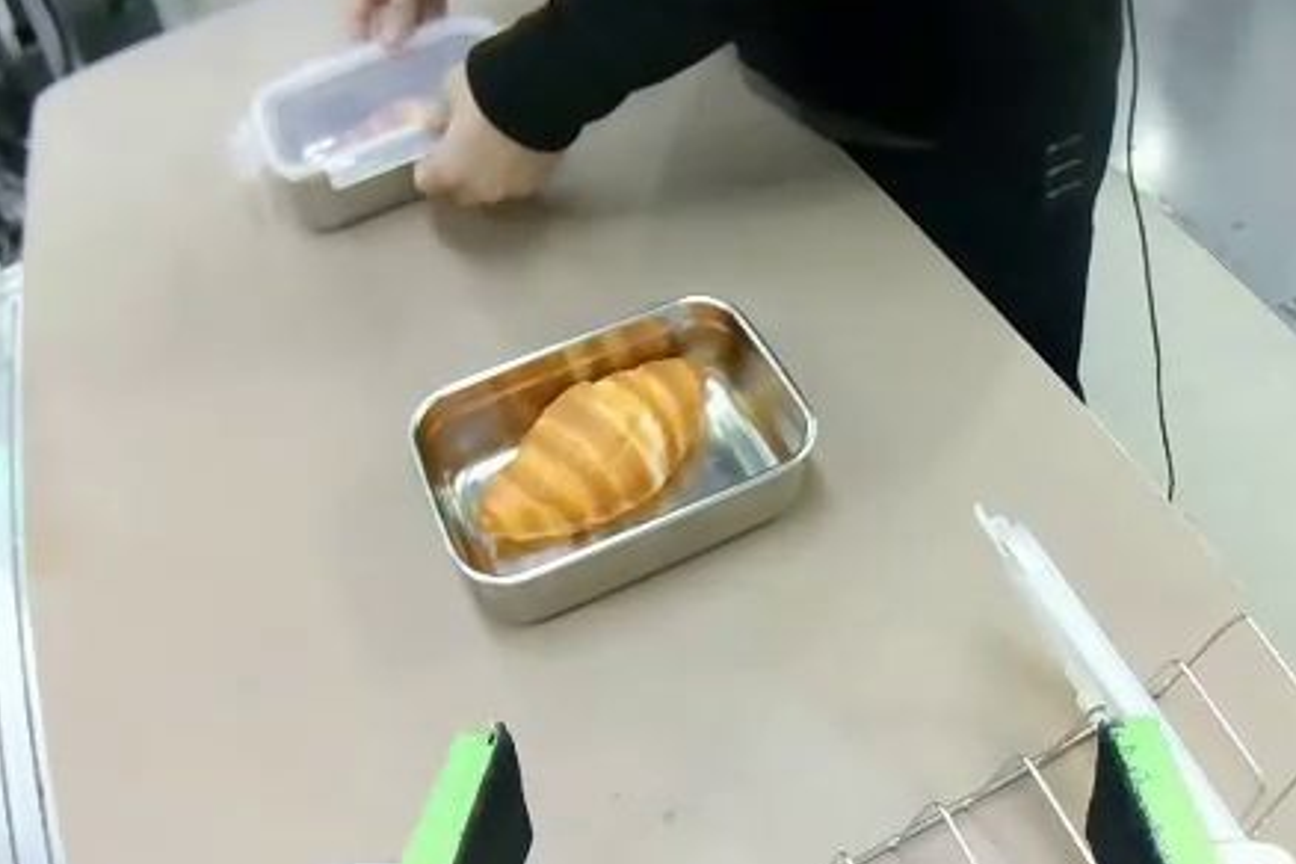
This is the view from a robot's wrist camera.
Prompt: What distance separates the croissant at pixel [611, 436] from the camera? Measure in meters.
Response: 0.529 meters

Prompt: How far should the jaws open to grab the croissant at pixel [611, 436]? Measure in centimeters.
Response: 6.8 centimeters

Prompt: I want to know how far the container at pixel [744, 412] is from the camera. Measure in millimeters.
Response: 585 millimeters

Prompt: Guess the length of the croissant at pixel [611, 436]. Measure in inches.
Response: 5.4 inches

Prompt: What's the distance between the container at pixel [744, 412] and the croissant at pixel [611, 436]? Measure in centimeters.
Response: 8.8 centimeters

